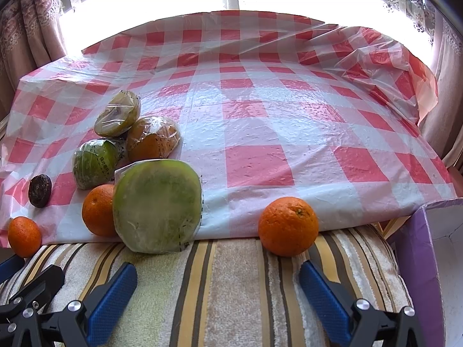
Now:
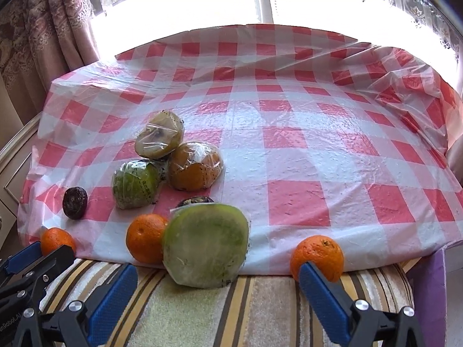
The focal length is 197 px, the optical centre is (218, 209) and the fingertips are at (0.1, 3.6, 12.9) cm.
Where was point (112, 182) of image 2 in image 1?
[73, 164]
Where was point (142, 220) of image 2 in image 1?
[96, 191]
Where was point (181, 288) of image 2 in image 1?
[138, 257]
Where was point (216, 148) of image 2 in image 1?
[173, 121]
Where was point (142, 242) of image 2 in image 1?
[95, 212]
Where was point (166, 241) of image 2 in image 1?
[115, 205]
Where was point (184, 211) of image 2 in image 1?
[129, 170]
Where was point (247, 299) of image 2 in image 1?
[208, 262]
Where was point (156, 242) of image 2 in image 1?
[109, 210]
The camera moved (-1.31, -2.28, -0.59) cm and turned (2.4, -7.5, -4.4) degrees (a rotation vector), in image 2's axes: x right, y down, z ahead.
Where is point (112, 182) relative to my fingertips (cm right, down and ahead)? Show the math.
In image 1: (73, 164)
Lens distortion: too large to triangulate
Estimated depth ~ 19.0 cm
Right of the camera ~ -11.6 cm
Down from the camera ~ -2.9 cm
From the fingertips = (right, down, depth) - fingertips = (-11.6, -2.9, 19.0) - (0.1, 3.6, 12.9) = (-11.7, -6.5, 6.1) cm
If I closed now, would that point be between the fingertips? no
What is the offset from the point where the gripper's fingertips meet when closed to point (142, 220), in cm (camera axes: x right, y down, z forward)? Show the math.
In image 1: (96, 191)
Lens distortion: too large to triangulate
Estimated depth ~ 14.3 cm
Right of the camera ~ -5.8 cm
Down from the camera ~ 0.9 cm
From the fingertips = (right, down, depth) - fingertips = (-5.8, 0.9, 14.3) - (0.1, 3.6, 12.9) = (-5.9, -2.7, 1.4) cm
If I closed now, would that point be between the fingertips? no
